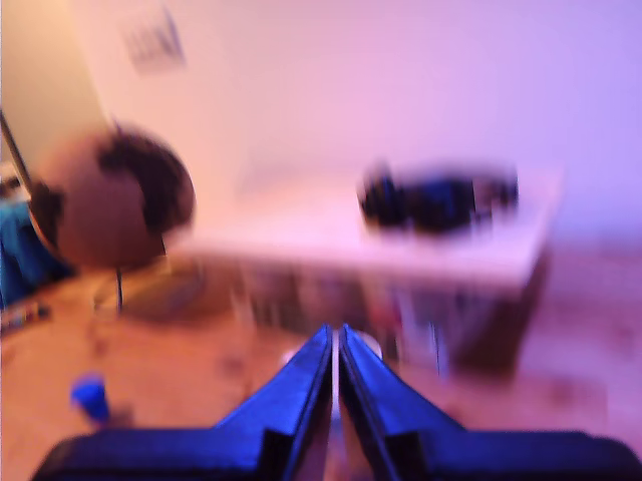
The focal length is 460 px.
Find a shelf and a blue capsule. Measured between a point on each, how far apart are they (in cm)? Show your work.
Shelf: at (392, 242), depth ≈ 48.6 cm
Blue capsule: at (90, 398), depth ≈ 49.6 cm
Difference in the image plane ≈ 36.7 cm
Depth difference = 49.6 - 48.6 = 1.0 cm
Total distance = sqrt(difference in the image plane^2 + depth difference^2) = sqrt(36.7^2 + 1.0^2) = 36.7 cm
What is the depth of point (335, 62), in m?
0.770
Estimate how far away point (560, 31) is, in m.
0.601
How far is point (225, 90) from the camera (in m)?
0.909
